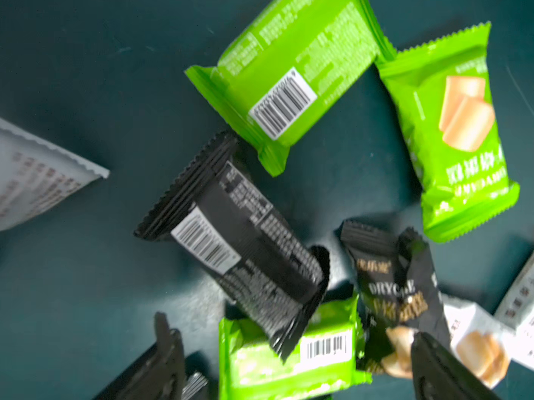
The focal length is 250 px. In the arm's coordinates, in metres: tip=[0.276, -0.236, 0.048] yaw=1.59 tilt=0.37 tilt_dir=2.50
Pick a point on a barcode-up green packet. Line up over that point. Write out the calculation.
Barcode-up green packet: pixel (294, 359)
Going straight down, the gripper lands at: (292, 325)
Gap right in the picture ≈ 0.003 m
Gap up in the picture ≈ -0.023 m
Picture right, in the arm's axes = (cos(yaw), sin(yaw)) = (cos(1.59), sin(1.59)) = (-0.019, 1.000)
Picture up, in the arm's axes = (-sin(yaw), cos(yaw)) = (-1.000, -0.019)
Move = gap right * picture right + gap up * picture up = 0.003 * (-0.019, 1.000) + (-0.023) * (-1.000, -0.019) = (0.023, 0.003) m
Target = tip + move = (0.276, -0.236) + (0.023, 0.003) = (0.299, -0.233) m
Length of the move = sqrt(0.023^2 + 0.003^2) = 0.023 m
Lined up before moving (within 0.02 m)? 0.023 >= 0.02, so no
